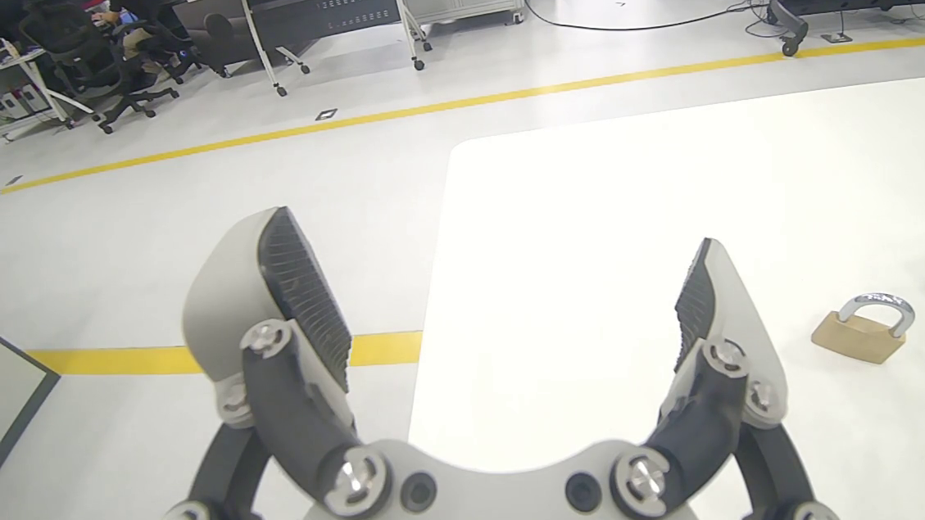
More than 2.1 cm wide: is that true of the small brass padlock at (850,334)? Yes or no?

Yes.

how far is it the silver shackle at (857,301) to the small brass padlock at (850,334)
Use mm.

Between the silver shackle at (857,301) and the small brass padlock at (850,334), the distance is 32 mm.

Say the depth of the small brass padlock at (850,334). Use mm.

The small brass padlock at (850,334) lies at roughly 251 mm from the camera.

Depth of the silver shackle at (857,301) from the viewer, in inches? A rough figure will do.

From the lens, the silver shackle at (857,301) is about 9 in away.

